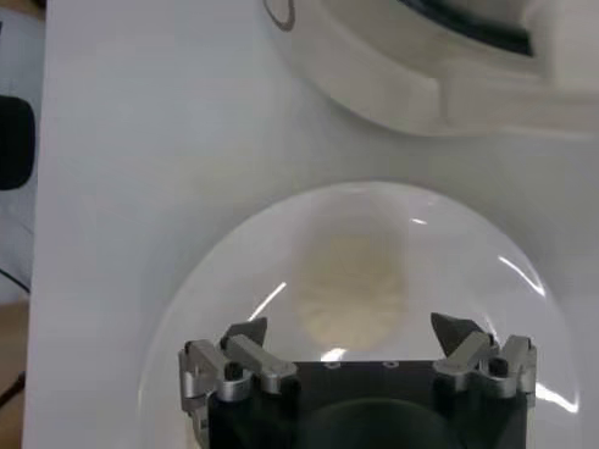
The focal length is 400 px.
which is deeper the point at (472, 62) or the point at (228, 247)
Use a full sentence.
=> In terms of distance to the camera, between the point at (472, 62) and the point at (228, 247) the larger belongs to the point at (228, 247).
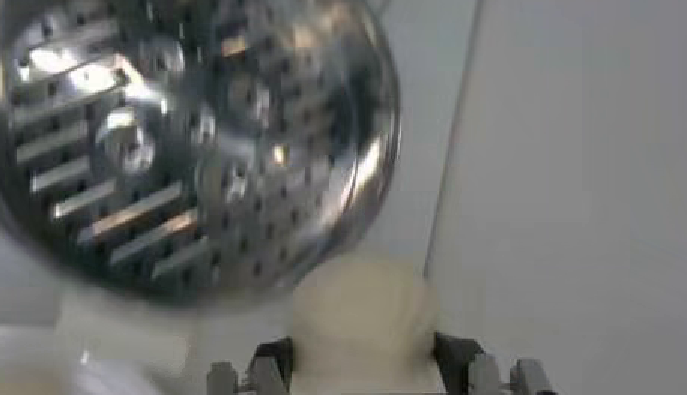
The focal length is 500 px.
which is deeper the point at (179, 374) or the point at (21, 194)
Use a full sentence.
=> In terms of distance to the camera, between the point at (179, 374) and the point at (21, 194) the larger belongs to the point at (179, 374).
